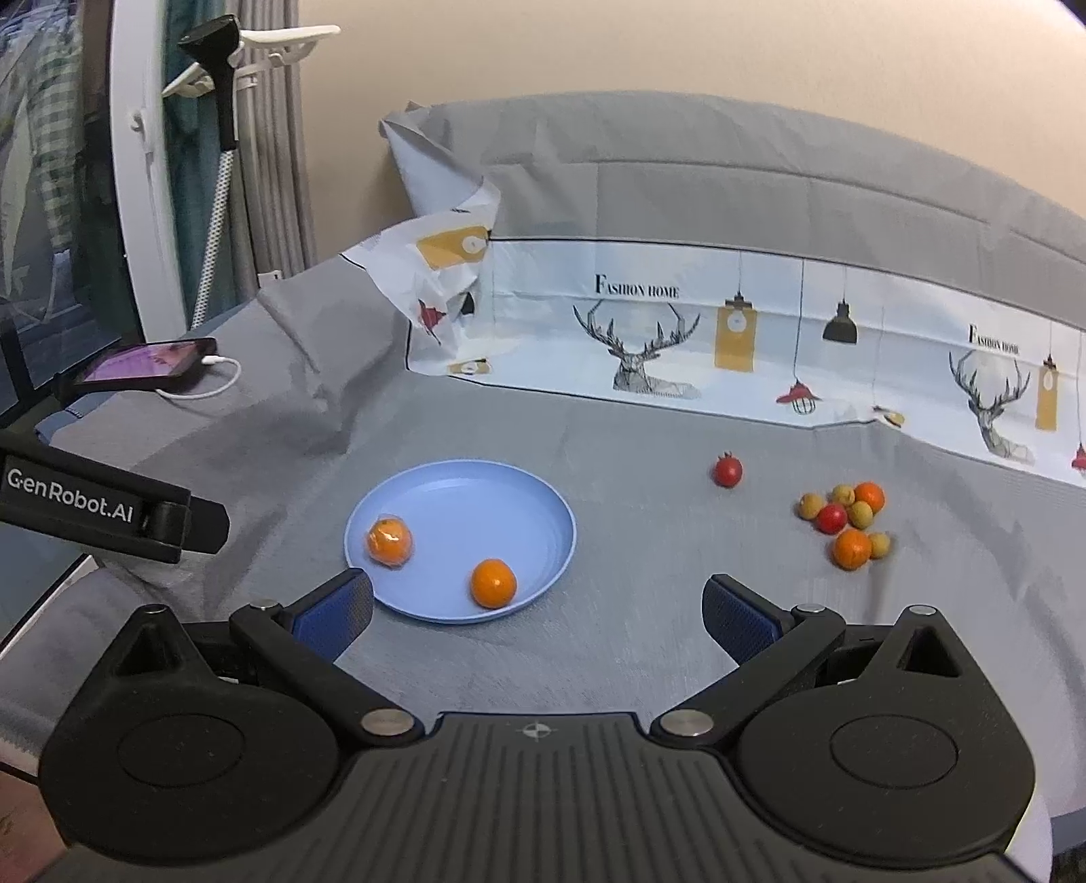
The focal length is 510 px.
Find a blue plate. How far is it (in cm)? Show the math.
Position in the image: (465, 513)
Edge pixels: (344, 541), (575, 541)
Span in pixels = 575 - 344 = 231 px
Physical span ≈ 19.3 cm
Distance from the camera = focal length * physical span / span in pixels = 510 * 19.3 / 231 = 42.6 cm
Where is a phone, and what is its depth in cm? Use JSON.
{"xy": [167, 366], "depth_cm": 35.5}
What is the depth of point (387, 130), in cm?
71.5
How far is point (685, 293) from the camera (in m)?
0.697
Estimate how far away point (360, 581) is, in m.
0.119
